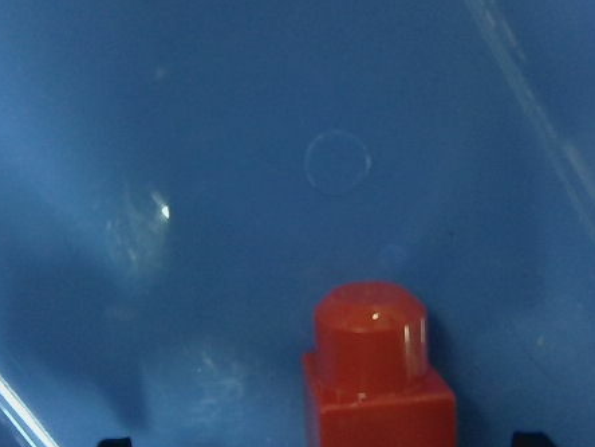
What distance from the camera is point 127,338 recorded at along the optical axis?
0.158m

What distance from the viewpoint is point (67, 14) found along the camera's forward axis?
0.463 feet

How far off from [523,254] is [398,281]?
3.4 cm

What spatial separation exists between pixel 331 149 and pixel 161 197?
0.144ft

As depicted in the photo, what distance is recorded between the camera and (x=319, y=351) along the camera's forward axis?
0.148 meters

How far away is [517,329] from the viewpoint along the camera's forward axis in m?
0.171

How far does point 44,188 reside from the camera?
0.486 feet

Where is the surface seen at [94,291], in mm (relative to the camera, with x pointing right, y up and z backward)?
(-51, -17, -154)

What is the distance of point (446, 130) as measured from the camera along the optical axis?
0.158m

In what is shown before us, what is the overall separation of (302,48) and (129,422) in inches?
4.15

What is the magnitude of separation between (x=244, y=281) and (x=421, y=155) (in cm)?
5.5

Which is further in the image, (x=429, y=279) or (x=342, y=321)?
(x=429, y=279)

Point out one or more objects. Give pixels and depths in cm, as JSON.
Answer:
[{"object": "red block", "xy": [379, 440], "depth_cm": 13.9}]

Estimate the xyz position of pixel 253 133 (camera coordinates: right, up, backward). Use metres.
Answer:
(-0.011, 0.022, -0.152)

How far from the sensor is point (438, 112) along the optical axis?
157mm

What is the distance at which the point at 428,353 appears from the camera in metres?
0.169
